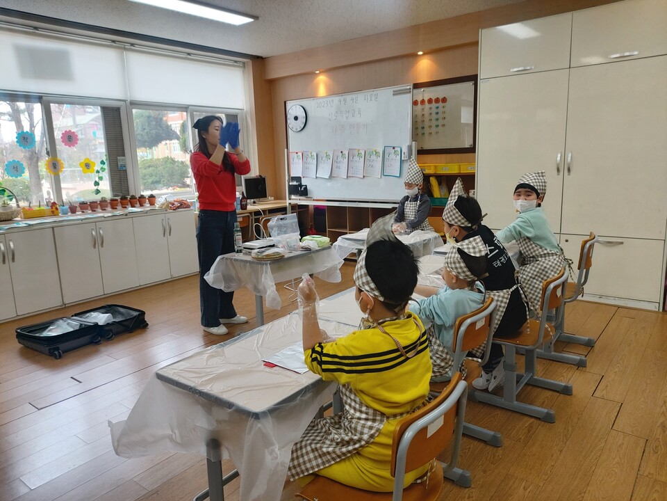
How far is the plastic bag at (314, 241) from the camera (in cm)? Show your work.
Edge pixels: (300, 242), (330, 241)
Actual size ≈ 23.3 cm
Apparent size = √((330 - 300)² + (242 - 241)²) = 30 px
Focal length ≈ 480 px
Depth = focal length × actual size / apparent size = 480 × 23.3 / 30 = 372.8 cm
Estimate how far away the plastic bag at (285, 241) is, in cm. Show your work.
Edge pixels: (271, 237), (299, 235)
Actual size ≈ 20.8 cm
Apparent size = √((299 - 271)² + (237 - 235)²) = 28 px
Depth = focal length × actual size / apparent size = 480 × 20.8 / 28 = 356.6 cm
